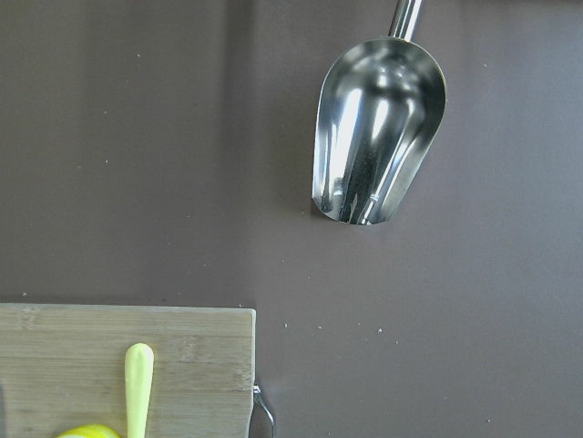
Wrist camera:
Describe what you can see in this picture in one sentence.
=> A shiny metal scoop lies on a plain brownish-grey surface, with part of a wooden board at the lower left holding a pale yellow-green handle and a partly visible yellow object.
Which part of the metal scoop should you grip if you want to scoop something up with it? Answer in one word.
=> Handle
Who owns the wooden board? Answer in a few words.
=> Can't tell from the photo.
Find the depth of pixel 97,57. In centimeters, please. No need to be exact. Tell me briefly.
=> About 36 centimeters from the camera.
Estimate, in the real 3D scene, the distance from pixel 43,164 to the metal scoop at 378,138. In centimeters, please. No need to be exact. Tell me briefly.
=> About 29 centimeters apart.
